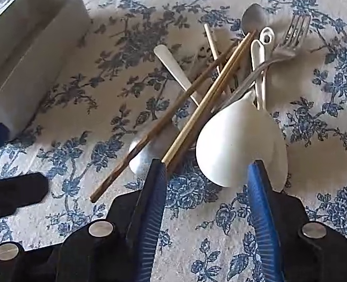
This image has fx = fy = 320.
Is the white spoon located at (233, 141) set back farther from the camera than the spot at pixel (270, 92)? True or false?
false
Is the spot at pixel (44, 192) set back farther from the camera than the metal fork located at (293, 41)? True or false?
false
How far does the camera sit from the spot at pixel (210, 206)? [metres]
0.218
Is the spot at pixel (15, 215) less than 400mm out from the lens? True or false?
true
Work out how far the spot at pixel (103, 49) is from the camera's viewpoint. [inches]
13.6
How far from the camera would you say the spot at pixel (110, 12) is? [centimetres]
38.9
